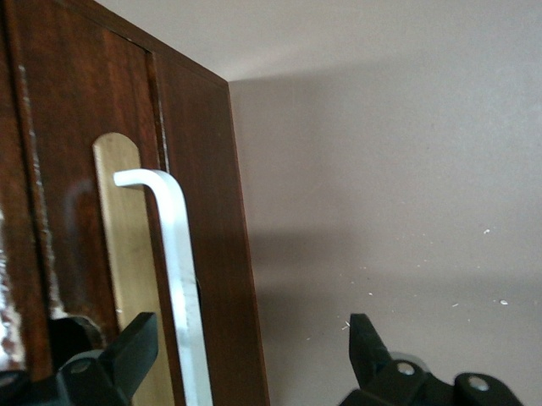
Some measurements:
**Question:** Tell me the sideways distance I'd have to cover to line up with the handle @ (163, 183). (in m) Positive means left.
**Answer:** +0.043

